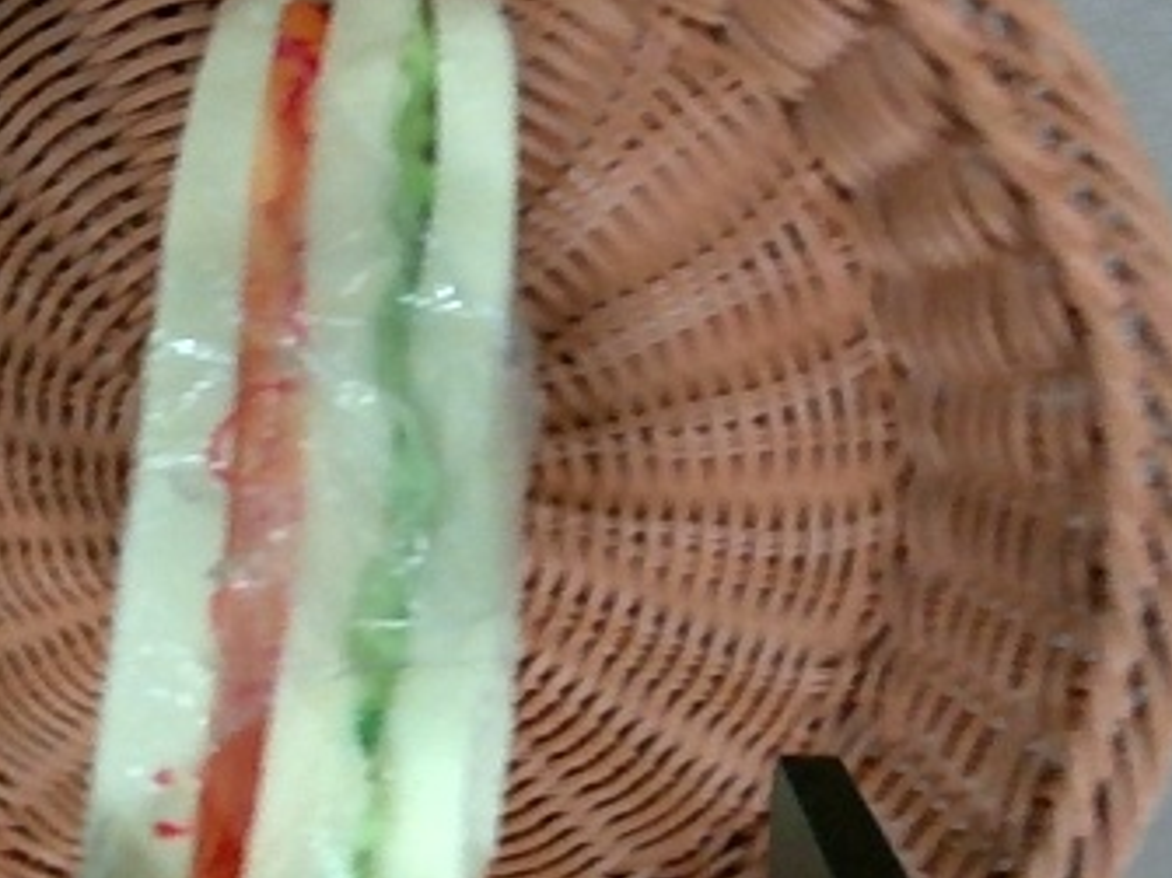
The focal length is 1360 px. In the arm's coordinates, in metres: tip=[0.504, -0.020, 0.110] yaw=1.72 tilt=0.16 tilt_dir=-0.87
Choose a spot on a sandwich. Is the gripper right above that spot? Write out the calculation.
Sandwich: at (309, 540)
Where the gripper would land: (384, 777)
Offset right in the picture ≈ -0.011 m
Offset up in the picture ≈ 0.026 m
Picture right, in the arm's axes = (cos(yaw), sin(yaw)) = (cos(1.72), sin(1.72)) = (-0.149, 0.989)
Picture up, in the arm's axes = (-sin(yaw), cos(yaw)) = (-0.989, -0.149)
Move = offset right * picture right + offset up * picture up = -0.011 * (-0.149, 0.989) + 0.026 * (-0.989, -0.149) = (-0.024, -0.015) m
New position = tip + move = (0.504, -0.020) + (-0.024, -0.015) = (0.480, -0.035) m
Length of the move = sqrt((-0.024)^2 + (-0.015)^2) = 0.028 m
Lined up (within 0.02 m)? 0.028 >= 0.02, so no
